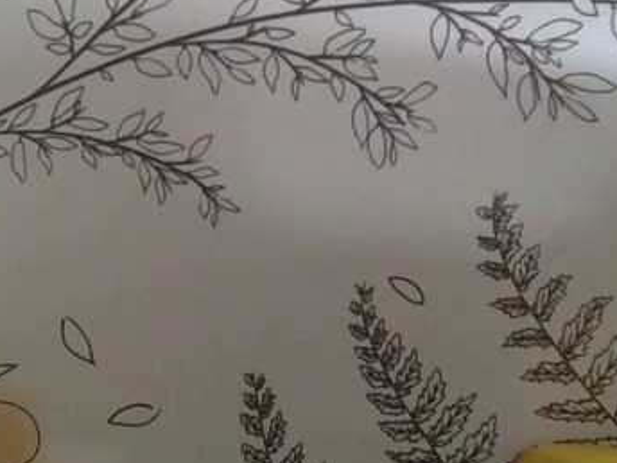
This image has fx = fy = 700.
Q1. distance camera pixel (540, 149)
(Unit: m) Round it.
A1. 0.09 metres.

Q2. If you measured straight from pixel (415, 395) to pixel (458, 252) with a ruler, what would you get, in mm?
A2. 19 millimetres.

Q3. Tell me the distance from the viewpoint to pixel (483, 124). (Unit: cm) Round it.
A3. 9 centimetres.

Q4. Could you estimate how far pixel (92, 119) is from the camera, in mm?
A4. 85 millimetres.

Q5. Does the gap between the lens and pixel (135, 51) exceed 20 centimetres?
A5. No.

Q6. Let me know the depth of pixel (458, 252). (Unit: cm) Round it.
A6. 9 centimetres.

